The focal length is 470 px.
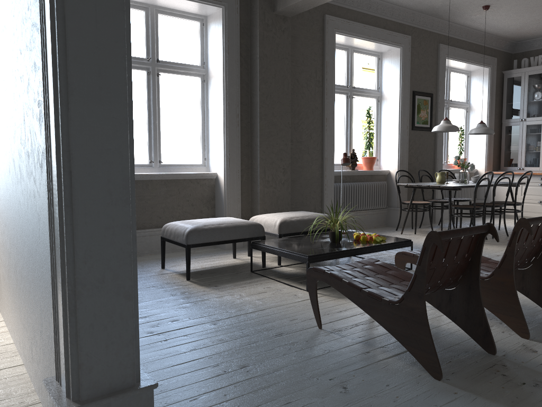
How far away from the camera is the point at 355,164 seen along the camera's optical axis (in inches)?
278

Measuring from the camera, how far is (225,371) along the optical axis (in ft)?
7.62

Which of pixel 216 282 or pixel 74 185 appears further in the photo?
pixel 216 282

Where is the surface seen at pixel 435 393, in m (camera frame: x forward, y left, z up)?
(2.12, -0.65, -0.86)

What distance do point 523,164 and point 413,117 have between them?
2764 millimetres

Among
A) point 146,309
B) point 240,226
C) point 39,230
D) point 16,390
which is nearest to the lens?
point 39,230

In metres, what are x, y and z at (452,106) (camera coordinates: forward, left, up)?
(8.76, -3.02, 1.81)

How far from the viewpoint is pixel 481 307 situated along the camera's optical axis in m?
2.57

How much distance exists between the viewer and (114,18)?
4.62 feet

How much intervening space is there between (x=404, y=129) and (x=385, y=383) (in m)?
5.66

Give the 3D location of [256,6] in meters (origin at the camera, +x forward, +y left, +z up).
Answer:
(5.40, 0.39, 2.27)

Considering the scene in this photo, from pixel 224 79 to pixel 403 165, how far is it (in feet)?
10.9

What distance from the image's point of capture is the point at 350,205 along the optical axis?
22.7 feet

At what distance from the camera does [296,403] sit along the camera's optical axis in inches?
79.6

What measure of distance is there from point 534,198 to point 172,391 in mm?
7737

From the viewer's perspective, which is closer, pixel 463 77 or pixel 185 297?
pixel 185 297

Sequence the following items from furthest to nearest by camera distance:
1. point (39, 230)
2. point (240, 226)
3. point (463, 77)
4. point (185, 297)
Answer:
point (463, 77) → point (240, 226) → point (185, 297) → point (39, 230)

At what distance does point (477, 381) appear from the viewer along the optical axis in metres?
2.23

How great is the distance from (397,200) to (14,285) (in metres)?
5.82

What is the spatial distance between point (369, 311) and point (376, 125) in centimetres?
539

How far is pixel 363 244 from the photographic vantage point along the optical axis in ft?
13.9

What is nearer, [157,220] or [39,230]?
[39,230]

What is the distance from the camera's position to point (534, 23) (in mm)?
7705
